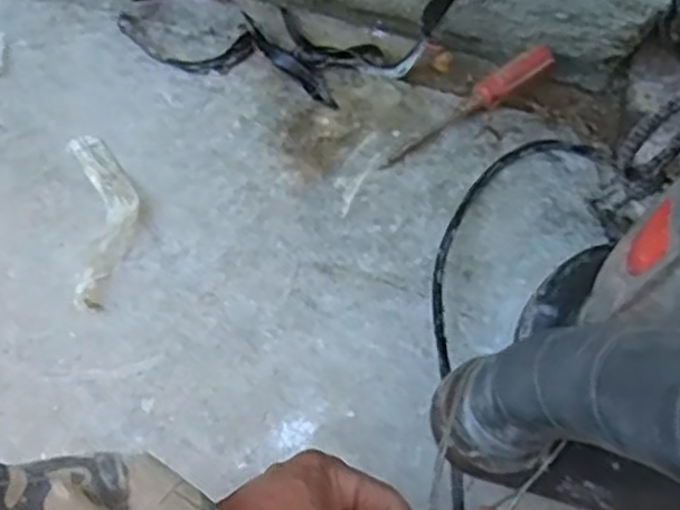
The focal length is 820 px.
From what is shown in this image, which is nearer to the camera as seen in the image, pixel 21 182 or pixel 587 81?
pixel 21 182

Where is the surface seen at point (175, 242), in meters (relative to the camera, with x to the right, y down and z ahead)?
(-0.115, -0.009, 0.566)

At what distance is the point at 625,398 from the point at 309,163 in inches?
14.26

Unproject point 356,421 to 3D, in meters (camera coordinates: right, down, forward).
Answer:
(0.010, 0.107, 0.525)

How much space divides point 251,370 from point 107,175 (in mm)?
174

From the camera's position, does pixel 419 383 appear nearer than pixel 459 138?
Yes

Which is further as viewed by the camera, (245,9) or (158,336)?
(245,9)

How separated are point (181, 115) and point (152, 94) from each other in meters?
0.029

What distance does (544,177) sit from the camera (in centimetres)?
59.4

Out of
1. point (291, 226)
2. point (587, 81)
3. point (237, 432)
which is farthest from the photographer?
point (587, 81)

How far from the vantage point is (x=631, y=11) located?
0.560 meters

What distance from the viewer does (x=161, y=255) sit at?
0.562m

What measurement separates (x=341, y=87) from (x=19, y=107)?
0.785ft

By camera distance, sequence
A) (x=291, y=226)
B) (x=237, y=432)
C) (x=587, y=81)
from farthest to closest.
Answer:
(x=587, y=81) > (x=291, y=226) > (x=237, y=432)

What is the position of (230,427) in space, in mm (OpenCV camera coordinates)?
(-70, 111, 521)

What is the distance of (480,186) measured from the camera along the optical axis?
58.6 centimetres

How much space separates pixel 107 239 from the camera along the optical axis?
550 mm

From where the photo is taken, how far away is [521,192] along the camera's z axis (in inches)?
23.15

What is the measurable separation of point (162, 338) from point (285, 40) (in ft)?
0.848

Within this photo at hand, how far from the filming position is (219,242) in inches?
22.27

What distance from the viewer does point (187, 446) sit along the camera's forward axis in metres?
0.515

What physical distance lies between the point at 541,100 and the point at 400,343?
237 millimetres

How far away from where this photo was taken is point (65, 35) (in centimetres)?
61.9
